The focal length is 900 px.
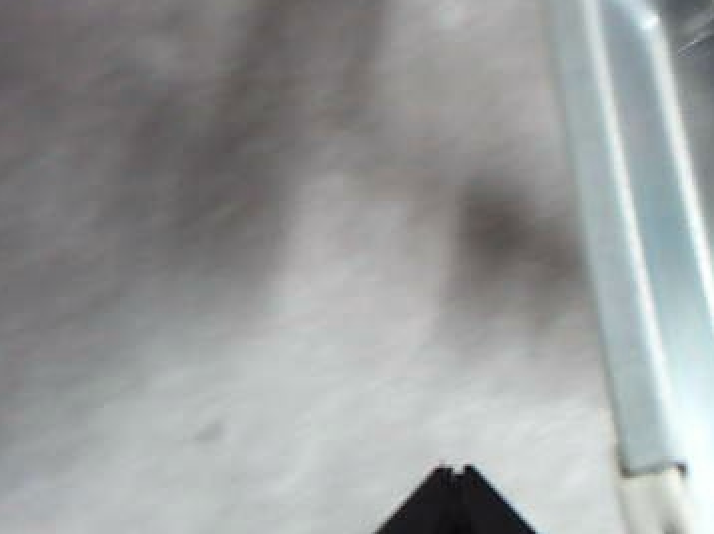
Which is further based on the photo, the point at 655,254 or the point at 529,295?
the point at 529,295

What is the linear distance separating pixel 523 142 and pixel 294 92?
80 millimetres

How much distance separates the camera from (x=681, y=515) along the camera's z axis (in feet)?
0.45

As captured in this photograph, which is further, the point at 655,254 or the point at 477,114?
the point at 477,114

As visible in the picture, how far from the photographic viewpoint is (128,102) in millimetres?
154

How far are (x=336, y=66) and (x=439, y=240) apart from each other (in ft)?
0.17

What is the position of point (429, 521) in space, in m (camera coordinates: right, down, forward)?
(0.009, 0.031, 0.108)

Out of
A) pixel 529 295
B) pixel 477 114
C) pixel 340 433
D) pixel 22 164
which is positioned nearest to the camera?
pixel 22 164

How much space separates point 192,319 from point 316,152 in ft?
0.14

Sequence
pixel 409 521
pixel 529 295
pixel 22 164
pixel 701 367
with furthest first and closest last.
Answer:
1. pixel 529 295
2. pixel 701 367
3. pixel 22 164
4. pixel 409 521

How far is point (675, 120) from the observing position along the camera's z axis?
18.1 cm

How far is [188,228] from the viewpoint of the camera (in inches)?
6.48

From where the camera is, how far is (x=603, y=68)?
0.15 meters

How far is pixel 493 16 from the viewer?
0.22 m

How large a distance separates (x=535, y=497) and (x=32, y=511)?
153mm

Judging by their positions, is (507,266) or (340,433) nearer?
(340,433)

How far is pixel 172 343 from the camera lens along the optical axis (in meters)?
0.16

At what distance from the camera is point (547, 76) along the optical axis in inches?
9.58

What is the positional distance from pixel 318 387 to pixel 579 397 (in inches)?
4.40

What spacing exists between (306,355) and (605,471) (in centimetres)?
14.5

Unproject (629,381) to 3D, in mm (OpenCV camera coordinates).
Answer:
(44, 19, 143)

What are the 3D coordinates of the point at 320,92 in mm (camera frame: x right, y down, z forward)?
(-7, -35, 184)

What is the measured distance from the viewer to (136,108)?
6.11 inches
